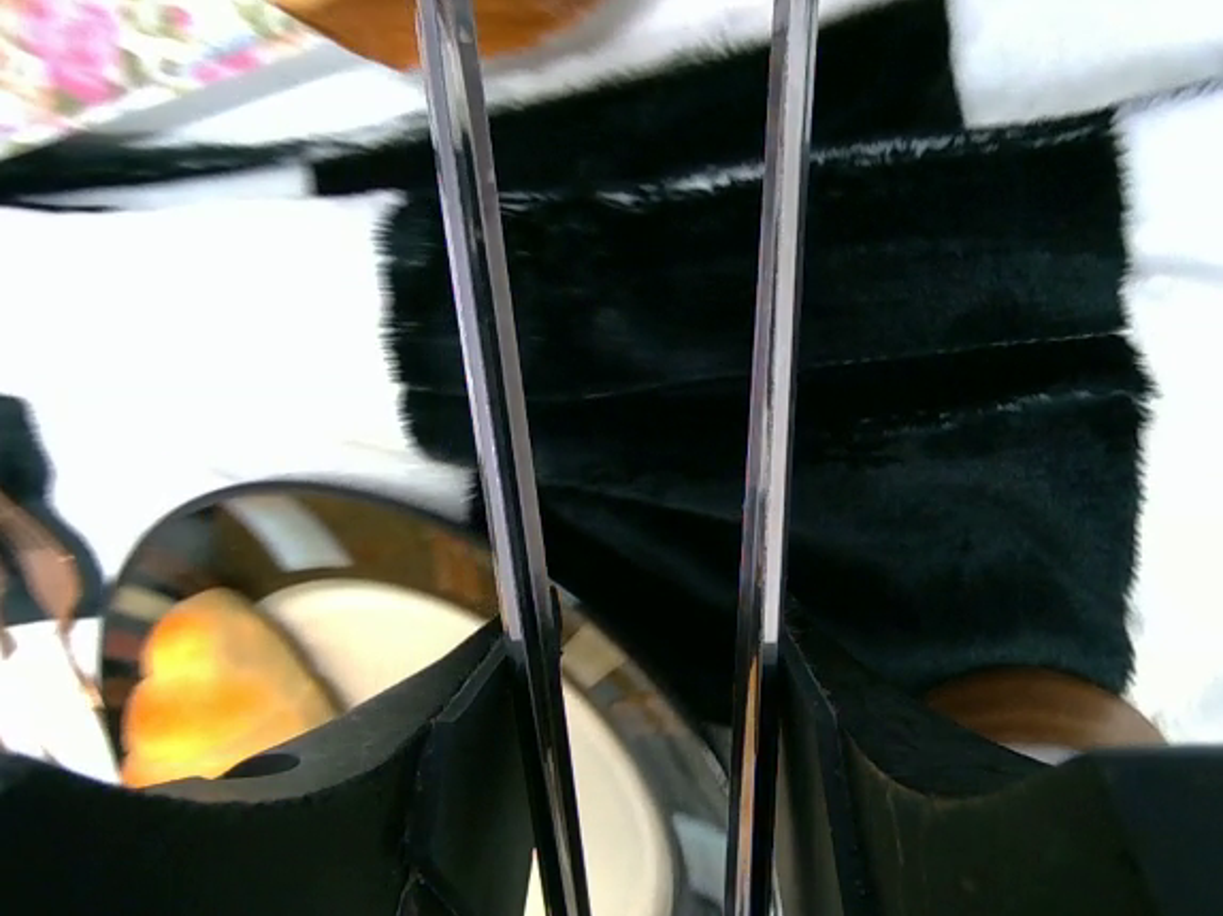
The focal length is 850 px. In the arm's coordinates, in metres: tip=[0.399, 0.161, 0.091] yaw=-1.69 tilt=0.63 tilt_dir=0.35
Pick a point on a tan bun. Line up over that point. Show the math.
Tan bun: pixel (367, 9)
Spot straight below the gripper: (719, 529)
Gap right in the picture ≈ -0.064 m
Gap up in the picture ≈ 0.103 m
Picture right, in the arm's axes = (cos(yaw), sin(yaw)) = (cos(-1.69), sin(-1.69)) = (-0.119, -0.993)
Picture up, in the arm's axes = (-sin(yaw), cos(yaw)) = (0.993, -0.119)
Move = gap right * picture right + gap up * picture up = -0.064 * (-0.119, -0.993) + 0.103 * (0.993, -0.119) = (0.110, 0.051) m
Target = tip + move = (0.399, 0.161) + (0.110, 0.051) = (0.509, 0.212) m
Length of the move = sqrt(0.110^2 + 0.051^2) = 0.121 m
Lined up before the move (within 0.02 m)? 0.121 >= 0.02, so no
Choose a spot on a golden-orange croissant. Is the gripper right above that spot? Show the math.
Golden-orange croissant: pixel (203, 672)
Spot straight below the gripper: (719, 529)
Gap right in the picture ≈ -0.138 m
Gap up in the picture ≈ -0.049 m
Picture right, in the arm's axes = (cos(yaw), sin(yaw)) = (cos(-1.69), sin(-1.69)) = (-0.119, -0.993)
Picture up, in the arm's axes = (-sin(yaw), cos(yaw)) = (0.993, -0.119)
Move = gap right * picture right + gap up * picture up = -0.138 * (-0.119, -0.993) + (-0.049) * (0.993, -0.119) = (-0.032, 0.143) m
Target = tip + move = (0.399, 0.161) + (-0.032, 0.143) = (0.367, 0.304) m
Length of the move = sqrt((-0.032)^2 + 0.143^2) = 0.147 m
Lined up (within 0.02 m)? 0.147 >= 0.02, so no
